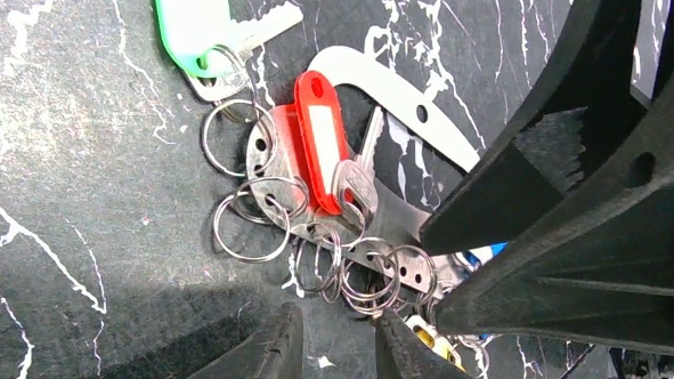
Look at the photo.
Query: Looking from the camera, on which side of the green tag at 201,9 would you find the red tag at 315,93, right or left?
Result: Right.
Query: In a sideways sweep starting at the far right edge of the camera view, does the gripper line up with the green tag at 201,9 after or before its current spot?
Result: After.
